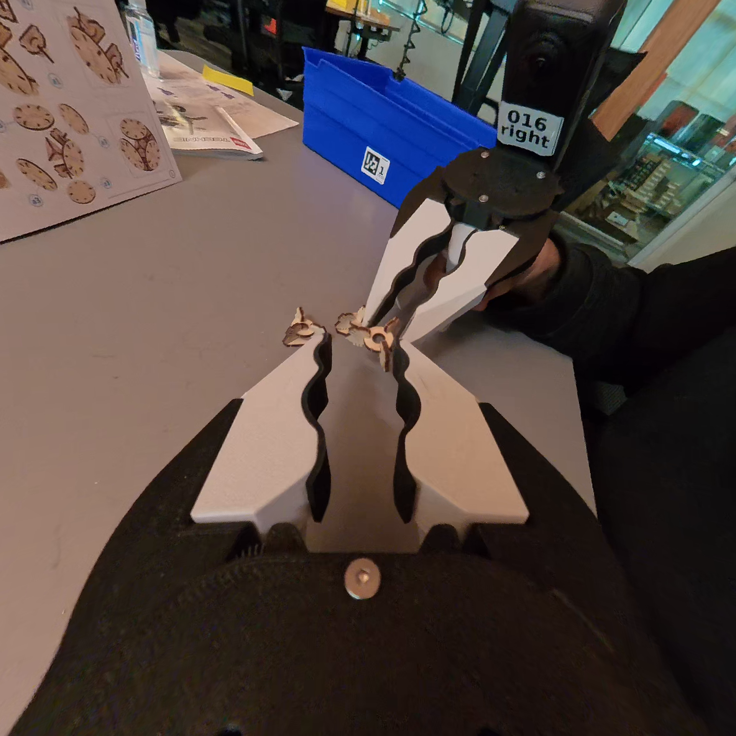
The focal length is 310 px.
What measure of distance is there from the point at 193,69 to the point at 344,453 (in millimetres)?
703

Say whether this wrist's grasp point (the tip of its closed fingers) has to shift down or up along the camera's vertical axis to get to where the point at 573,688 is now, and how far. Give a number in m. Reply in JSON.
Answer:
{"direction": "down", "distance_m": 0.056}

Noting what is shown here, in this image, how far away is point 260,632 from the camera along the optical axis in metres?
0.04

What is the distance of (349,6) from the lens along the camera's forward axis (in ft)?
9.41

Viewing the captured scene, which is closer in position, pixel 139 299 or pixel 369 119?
pixel 139 299

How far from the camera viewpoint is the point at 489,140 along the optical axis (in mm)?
490

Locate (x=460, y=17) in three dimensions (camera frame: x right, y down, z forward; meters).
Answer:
(0.420, -1.600, 1.408)

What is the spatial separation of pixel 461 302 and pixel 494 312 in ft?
0.58

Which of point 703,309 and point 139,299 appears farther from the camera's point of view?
point 703,309

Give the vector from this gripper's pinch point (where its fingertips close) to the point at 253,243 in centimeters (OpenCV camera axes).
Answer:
(-10.5, -10.0, 13.0)

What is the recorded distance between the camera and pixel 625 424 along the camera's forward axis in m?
0.26

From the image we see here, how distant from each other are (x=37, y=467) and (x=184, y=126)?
1.305 ft

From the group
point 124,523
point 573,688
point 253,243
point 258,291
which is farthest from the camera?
point 253,243

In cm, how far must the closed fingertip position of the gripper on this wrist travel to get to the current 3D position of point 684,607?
22.9

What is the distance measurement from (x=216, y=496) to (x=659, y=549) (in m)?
0.26

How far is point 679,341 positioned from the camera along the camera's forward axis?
279mm

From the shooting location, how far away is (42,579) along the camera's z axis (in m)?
0.12

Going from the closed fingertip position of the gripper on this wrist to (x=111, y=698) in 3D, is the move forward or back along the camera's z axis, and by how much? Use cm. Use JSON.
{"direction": "back", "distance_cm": 11.4}

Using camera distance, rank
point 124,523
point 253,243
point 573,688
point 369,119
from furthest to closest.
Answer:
point 369,119, point 253,243, point 124,523, point 573,688

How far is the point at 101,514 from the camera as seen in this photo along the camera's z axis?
134mm

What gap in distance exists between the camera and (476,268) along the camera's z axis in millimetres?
181

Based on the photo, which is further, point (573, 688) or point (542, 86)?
point (542, 86)

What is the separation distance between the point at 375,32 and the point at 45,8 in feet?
15.94

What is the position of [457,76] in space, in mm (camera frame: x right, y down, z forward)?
(355, -1152, 1218)

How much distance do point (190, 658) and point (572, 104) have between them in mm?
250

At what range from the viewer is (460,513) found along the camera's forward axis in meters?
0.06

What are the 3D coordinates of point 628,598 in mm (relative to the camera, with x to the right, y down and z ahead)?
(43, 38, 51)
